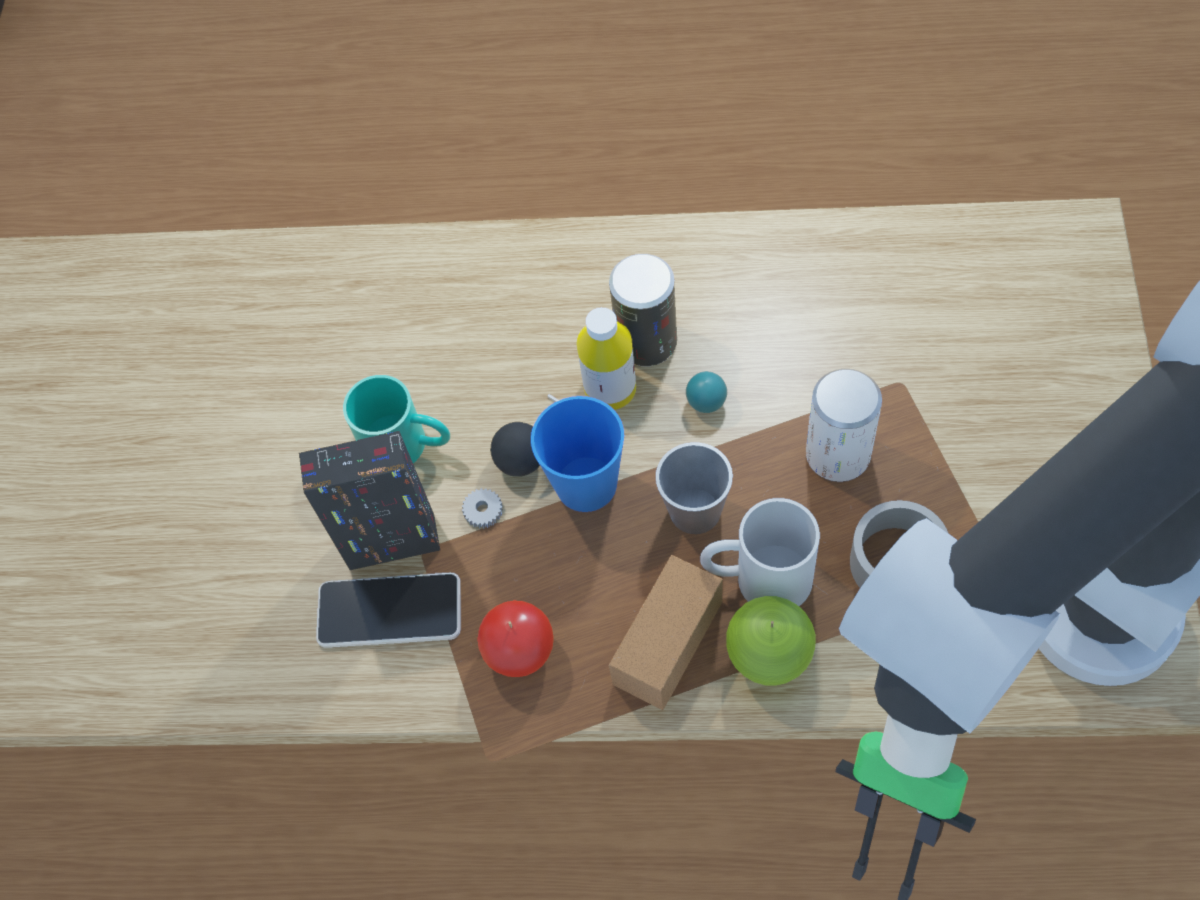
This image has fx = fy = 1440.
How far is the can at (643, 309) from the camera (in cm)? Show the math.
True span ≈ 6.2 cm
Edges: (614, 313), (675, 306)
Span in the image = √((675 − 614)² + (313 − 306)²) = 61 px
Depth = focal length × true span ÷ span in the image = 1440 × 6.2 ÷ 61 = 146.4 cm
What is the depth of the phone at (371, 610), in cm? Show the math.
True span ≈ 14.3 cm
Edges: (317, 614), (460, 605)
Span in the image = √((460 − 317)² + (614 − 605)²) = 143 px
Depth = focal length × true span ÷ span in the image = 1440 × 14.3 ÷ 143 = 144.0 cm
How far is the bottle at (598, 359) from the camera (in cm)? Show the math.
True span ≈ 5.4 cm
Edges: (579, 362), (632, 355)
Span in the image = √((632 − 579)² + (362 − 355)²) = 53 px
Depth = focal length × true span ÷ span in the image = 1440 × 5.4 ÷ 53 = 146.7 cm
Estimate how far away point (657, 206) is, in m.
2.506
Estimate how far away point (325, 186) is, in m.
2.580
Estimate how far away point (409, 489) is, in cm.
133.5
